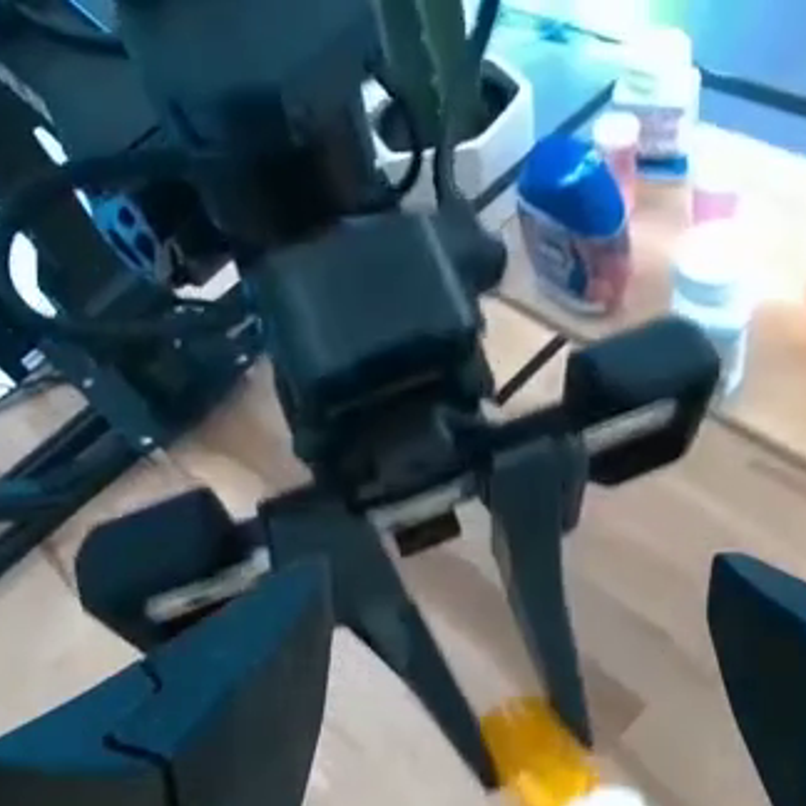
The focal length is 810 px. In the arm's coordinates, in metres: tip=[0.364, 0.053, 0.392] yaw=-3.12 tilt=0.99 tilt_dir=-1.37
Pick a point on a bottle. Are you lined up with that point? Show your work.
Bottle: pixel (541, 750)
Going straight down, the gripper lands: below the image
Gap right in the image ≈ -0.016 m
Gap up in the image ≈ 0.002 m
Image right, in the arm's axes = (cos(yaw), sin(yaw)) = (cos(-3.12), sin(-3.12)) = (-1.000, -0.022)
Image up, in the arm's axes = (-sin(yaw), cos(yaw)) = (0.022, -1.000)
Move = gap right * image right + gap up * image up = -0.016 * (-1.000, -0.022) + 0.002 * (0.022, -1.000) = (0.016, -0.002) m
Goal = tip + move = (0.364, 0.053) + (0.016, -0.002) = (0.380, 0.051) m
Length of the move = sqrt(0.016^2 + (-0.002)^2) = 0.016 m
Lined up (within 0.02 m)? 0.016 < 0.02, so yes
